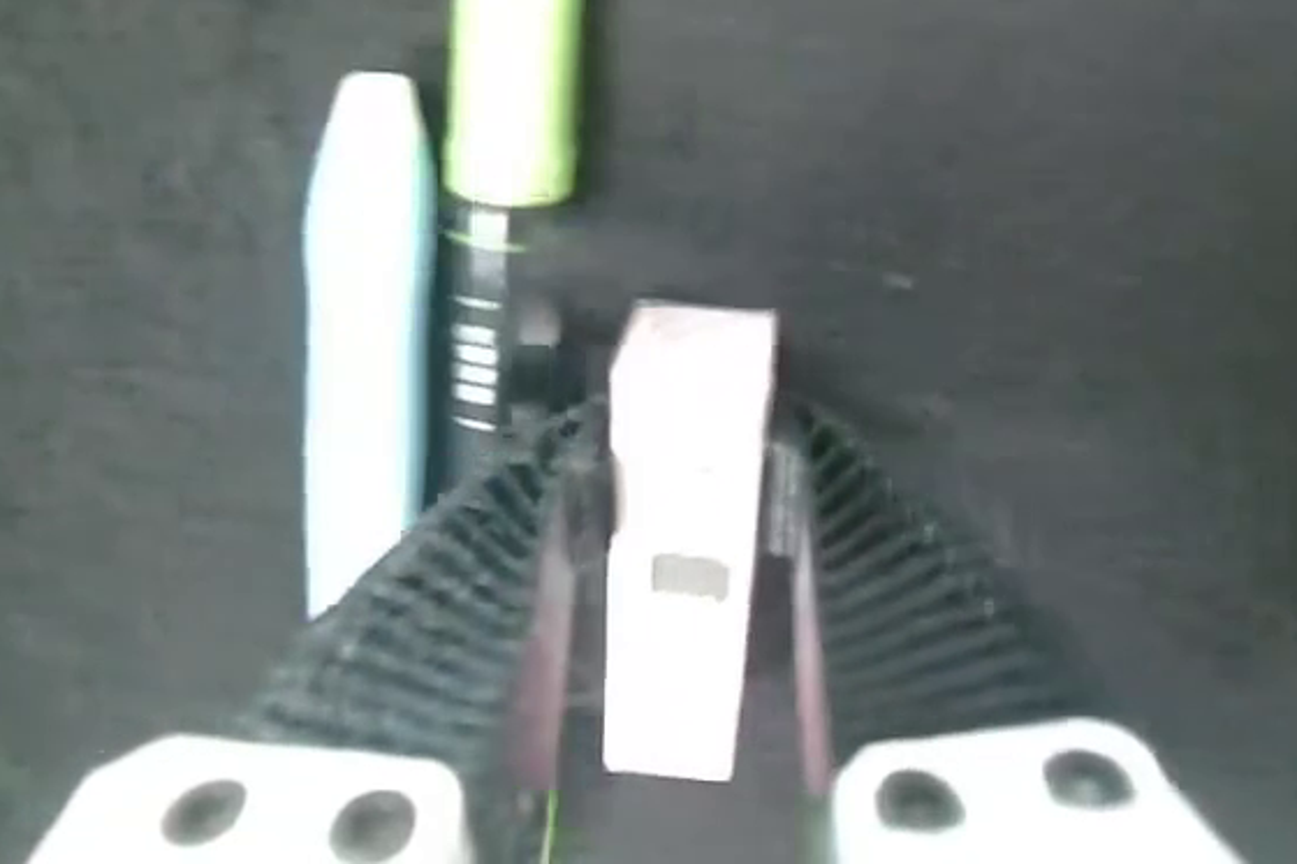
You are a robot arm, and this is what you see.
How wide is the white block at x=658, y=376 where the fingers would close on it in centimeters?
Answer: 1.7
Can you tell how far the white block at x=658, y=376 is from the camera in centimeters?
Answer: 11.5
